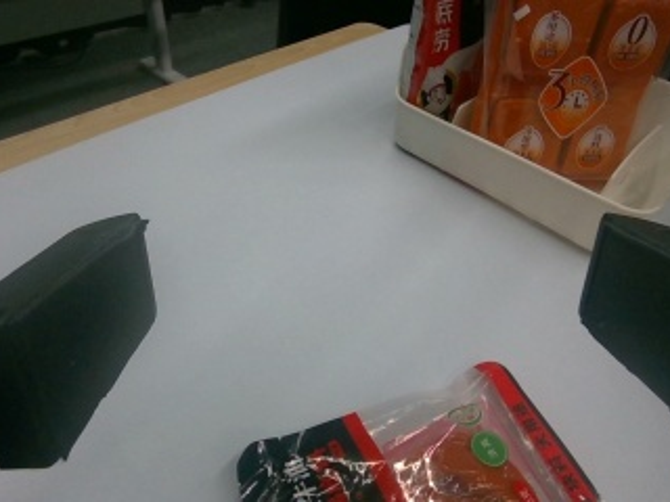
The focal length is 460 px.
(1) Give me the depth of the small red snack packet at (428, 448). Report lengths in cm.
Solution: Estimated at 21.4 centimetres.
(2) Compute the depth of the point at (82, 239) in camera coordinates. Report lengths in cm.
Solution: It's roughly 7.1 centimetres from the lens.
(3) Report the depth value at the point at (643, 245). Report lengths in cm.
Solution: I'd say 7.2 centimetres.
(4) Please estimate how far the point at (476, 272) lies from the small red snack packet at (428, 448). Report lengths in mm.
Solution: They're about 144 millimetres apart.
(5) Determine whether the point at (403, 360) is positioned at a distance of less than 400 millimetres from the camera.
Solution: Yep.
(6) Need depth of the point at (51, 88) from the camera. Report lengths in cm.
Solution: Around 171.0 centimetres.
